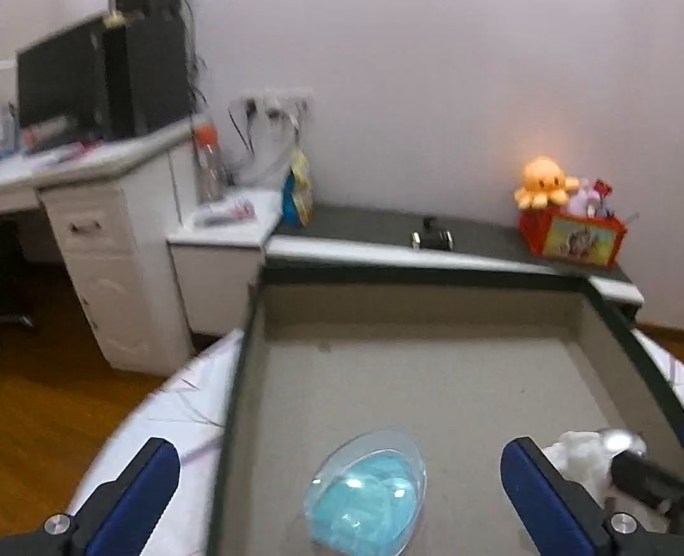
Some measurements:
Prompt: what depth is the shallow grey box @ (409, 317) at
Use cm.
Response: 30.7

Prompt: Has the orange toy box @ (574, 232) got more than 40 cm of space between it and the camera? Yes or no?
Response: yes

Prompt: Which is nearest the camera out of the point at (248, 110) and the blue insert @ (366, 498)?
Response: blue insert @ (366, 498)

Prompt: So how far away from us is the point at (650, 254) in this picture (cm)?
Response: 124.0

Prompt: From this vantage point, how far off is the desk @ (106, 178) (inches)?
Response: 31.9

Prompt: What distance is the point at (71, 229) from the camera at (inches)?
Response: 34.7

